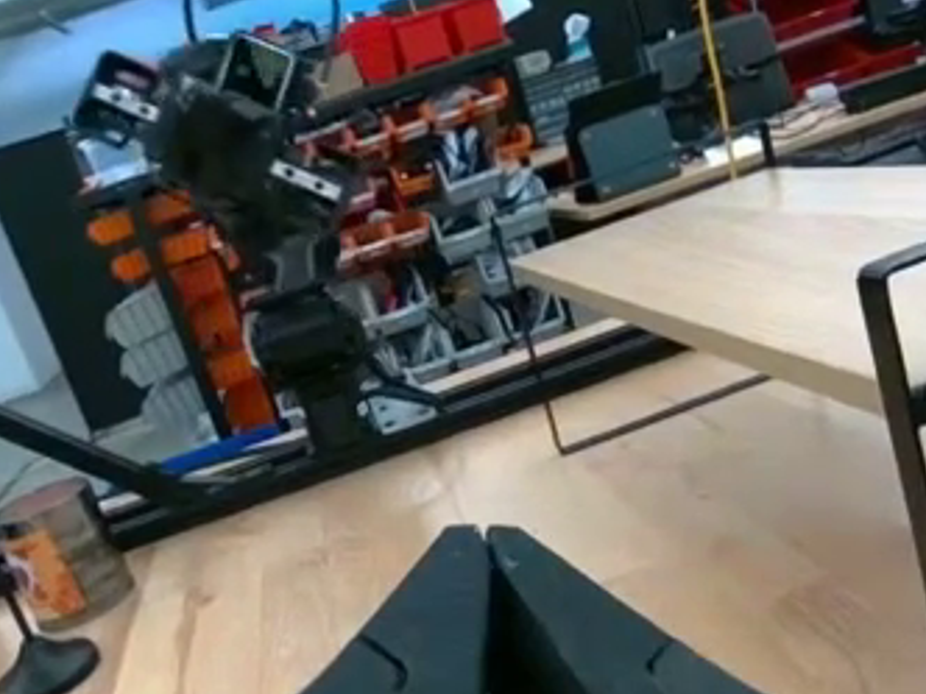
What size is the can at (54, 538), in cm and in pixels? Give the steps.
Actual size ≈ 10.1 cm
Edges: (32, 490), (91, 617)
Apparent size = √((91 - 32)² + (617 - 490)²) = 140 px
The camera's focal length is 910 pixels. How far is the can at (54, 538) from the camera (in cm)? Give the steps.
Distance from the camera = focal length · actual size / apparent size = 910 · 10.1 / 140 = 65.7 cm
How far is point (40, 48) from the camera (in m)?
4.510
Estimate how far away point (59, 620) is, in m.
0.652
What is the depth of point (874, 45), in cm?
350.4
